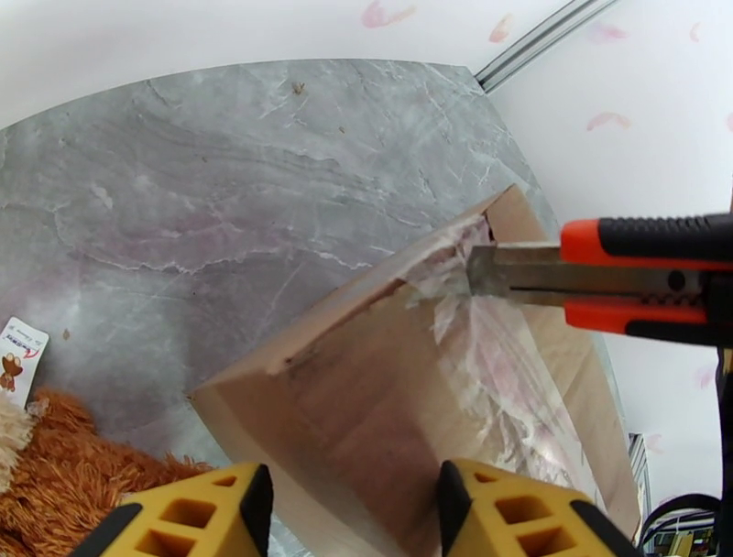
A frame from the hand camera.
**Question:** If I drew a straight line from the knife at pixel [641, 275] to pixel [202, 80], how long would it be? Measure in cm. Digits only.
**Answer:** 32

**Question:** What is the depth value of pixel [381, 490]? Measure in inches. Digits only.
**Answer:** 3

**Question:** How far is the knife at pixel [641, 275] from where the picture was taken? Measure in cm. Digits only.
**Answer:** 7

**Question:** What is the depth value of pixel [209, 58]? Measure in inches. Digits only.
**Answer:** 10

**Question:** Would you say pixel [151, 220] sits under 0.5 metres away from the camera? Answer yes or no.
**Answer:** Yes.

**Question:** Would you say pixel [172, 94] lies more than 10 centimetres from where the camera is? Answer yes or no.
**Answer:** Yes.

